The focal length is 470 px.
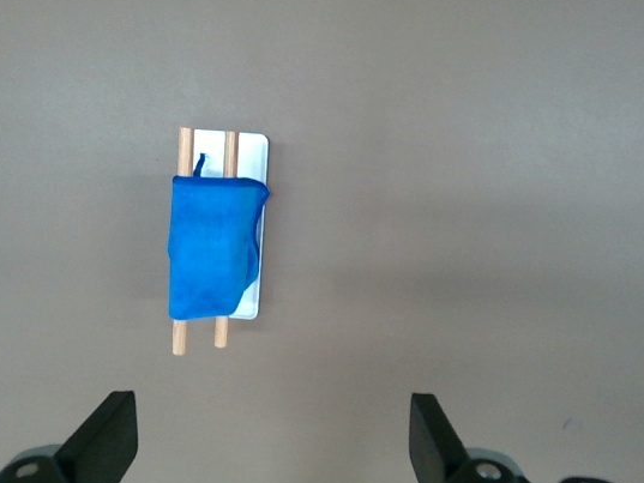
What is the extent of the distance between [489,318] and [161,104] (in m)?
0.512

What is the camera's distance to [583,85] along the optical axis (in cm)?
58.8

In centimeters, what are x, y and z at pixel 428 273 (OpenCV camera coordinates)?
(14.1, 4.3, 62.2)

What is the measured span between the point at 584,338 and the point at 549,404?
105mm

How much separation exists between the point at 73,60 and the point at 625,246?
0.747 meters

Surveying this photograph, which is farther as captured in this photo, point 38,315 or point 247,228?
point 38,315

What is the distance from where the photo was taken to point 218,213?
1.570ft

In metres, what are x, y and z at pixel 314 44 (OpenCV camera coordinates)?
(-0.009, -0.241, 0.569)

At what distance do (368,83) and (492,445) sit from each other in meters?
0.528

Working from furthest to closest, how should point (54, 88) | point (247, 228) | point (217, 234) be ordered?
point (54, 88), point (247, 228), point (217, 234)

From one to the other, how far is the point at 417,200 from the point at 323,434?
352 millimetres

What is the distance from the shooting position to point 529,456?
0.671 metres

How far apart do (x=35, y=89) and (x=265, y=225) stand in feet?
1.101

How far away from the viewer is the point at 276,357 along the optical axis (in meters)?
0.635

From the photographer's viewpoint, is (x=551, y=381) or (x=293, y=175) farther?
(x=551, y=381)

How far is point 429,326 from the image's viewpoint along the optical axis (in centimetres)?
63.4

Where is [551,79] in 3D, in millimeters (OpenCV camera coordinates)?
(283, -200, 586)

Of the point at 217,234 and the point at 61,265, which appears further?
the point at 61,265

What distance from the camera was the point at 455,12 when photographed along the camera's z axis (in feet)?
1.867

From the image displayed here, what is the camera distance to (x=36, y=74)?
22.17 inches

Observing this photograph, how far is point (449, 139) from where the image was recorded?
0.594 m

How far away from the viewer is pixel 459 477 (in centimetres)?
10.5

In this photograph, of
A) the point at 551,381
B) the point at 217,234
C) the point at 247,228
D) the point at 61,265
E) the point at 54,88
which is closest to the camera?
the point at 217,234
